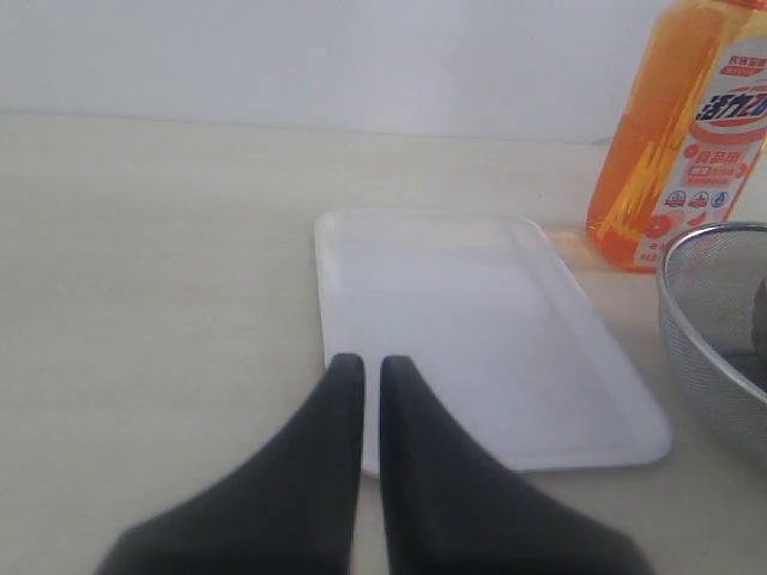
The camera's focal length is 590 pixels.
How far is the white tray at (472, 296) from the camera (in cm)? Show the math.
True size ≈ 19.7 cm
Opposite edges: (325, 342), (610, 336)
Apparent size = √((610 - 325)² + (342 - 336)²) = 285 px
Depth = focal length × true size / apparent size = 590 × 19.7 / 285 = 40.8 cm
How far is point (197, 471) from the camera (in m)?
0.299
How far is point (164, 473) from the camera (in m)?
0.296
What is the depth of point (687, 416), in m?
0.358
